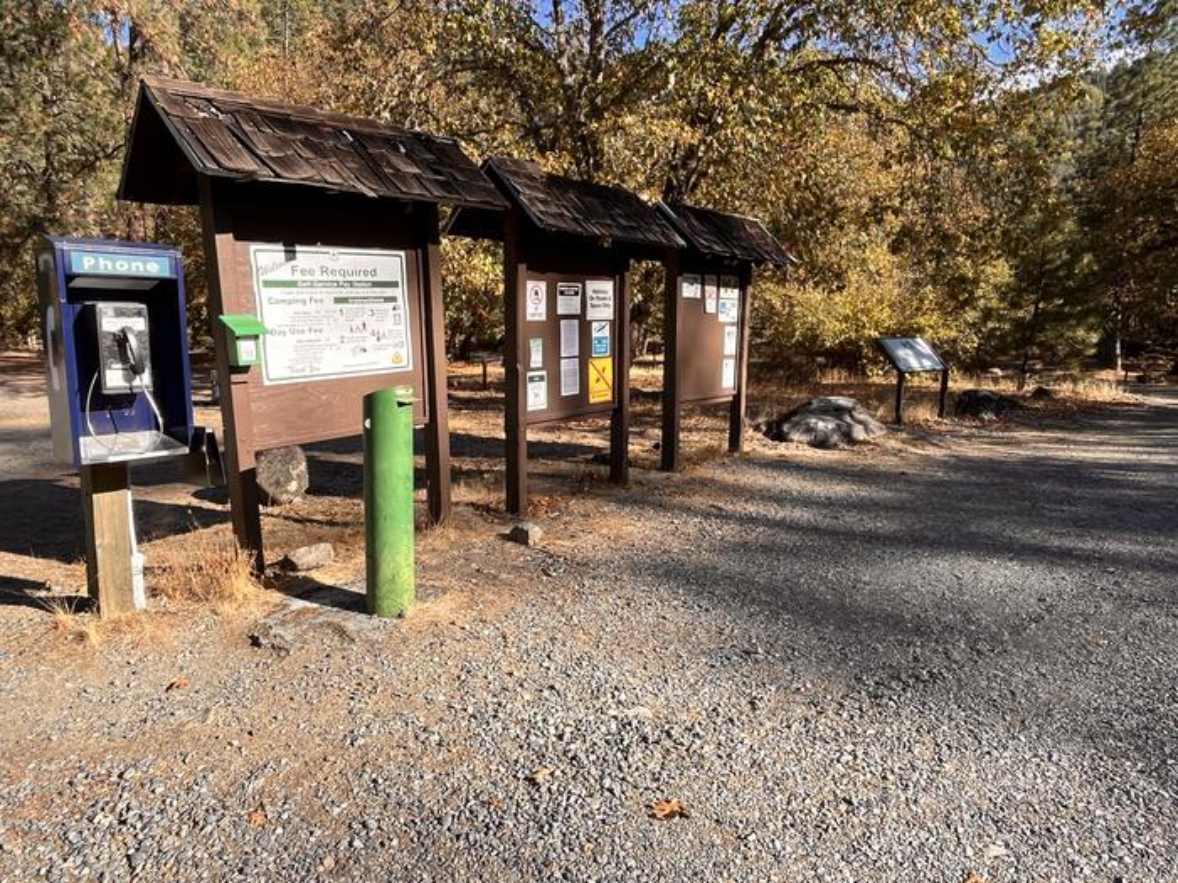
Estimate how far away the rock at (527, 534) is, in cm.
578.5
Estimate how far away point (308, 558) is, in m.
5.043
